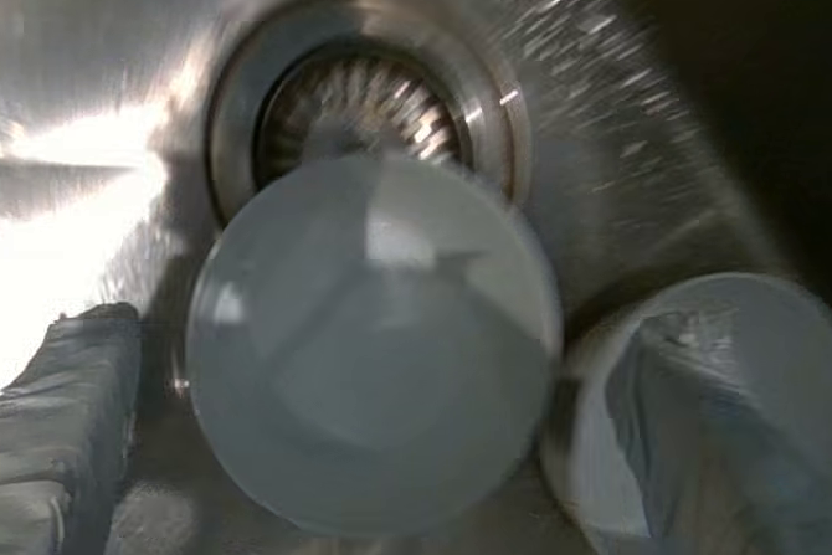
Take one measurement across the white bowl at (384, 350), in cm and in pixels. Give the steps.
Real size ~ 12.8 cm
Edges: (193, 302), (547, 391)
Size in the image = sqrt((547 - 193)**2 + (391 - 302)**2) = 365 px
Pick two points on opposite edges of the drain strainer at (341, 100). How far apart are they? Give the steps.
Real size ~ 11.1 cm
Edges: (211, 110), (516, 88)
Size in the image = sqrt((516 - 211)**2 + (110 - 88)**2) = 306 px
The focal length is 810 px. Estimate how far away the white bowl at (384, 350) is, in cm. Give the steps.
Depth = focal length * real size / size in the image = 810 * 12.8 / 365 = 28.4 cm
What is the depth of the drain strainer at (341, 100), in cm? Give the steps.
Depth = focal length * real size / size in the image = 810 * 11.1 / 306 = 29.4 cm
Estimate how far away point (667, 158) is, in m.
0.31
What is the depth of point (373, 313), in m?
0.29
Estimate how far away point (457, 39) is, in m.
0.28
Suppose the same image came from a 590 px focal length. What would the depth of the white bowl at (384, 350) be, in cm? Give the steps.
Depth = focal length * real size / size in the image = 590 * 12.8 / 365 = 20.7 cm
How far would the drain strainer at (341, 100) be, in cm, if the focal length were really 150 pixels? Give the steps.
Depth = focal length * real size / size in the image = 150 * 11.1 / 306 = 5.4 cm
